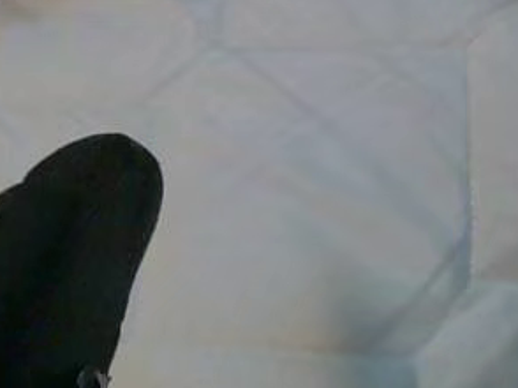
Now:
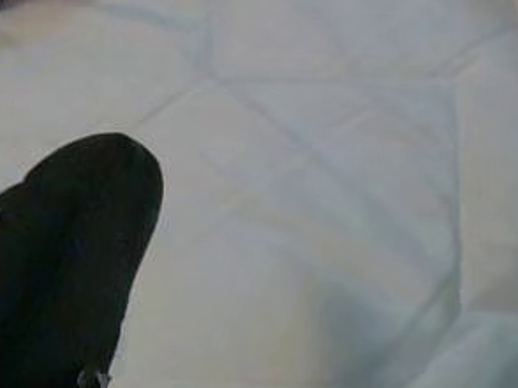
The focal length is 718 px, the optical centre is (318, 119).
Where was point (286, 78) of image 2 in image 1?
[297, 48]
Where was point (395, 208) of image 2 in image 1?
[405, 177]
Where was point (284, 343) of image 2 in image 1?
[293, 308]
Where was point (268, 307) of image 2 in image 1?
[277, 273]
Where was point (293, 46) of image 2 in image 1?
[304, 17]
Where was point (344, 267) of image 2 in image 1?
[353, 234]
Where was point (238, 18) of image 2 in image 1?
out of view
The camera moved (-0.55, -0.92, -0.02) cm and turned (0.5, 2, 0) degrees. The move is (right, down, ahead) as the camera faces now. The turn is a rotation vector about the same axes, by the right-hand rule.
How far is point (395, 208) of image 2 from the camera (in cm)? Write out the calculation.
Match in image 1: (405, 177)
Lens distortion: small
Corrected for the turn = (405, 177) rotated by (-0.5, -2, 0) degrees = (380, 183)
Shift in y = 183 - 208 = -25 px
Pixels from centre = 183 - 119 = 64 px
Depth = (focal length * move down - pixels from centre * move ahead) / shift = (718 * (-0.92) - 64 * (-0.02)) / (-25) = (-660.56 - (-1.28)) / (-25) = -659.28 / (-25) = 26.4 cm
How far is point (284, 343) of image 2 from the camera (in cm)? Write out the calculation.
Match in image 1: (293, 308)
Lens distortion: small
Corrected for the turn = (293, 308) rotated by (-0.5, -2, 0) degrees = (268, 315)
Shift in y = 315 - 343 = -28 px
Pixels from centre = 315 - 119 = 196 px
Depth = (focal length * move down - pixels from centre * move ahead) / shift = (718 * (-0.92) - 196 * (-0.02)) / (-28) = (-660.56 - (-3.92)) / (-28) = -656.64 / (-28) = 23.5 cm
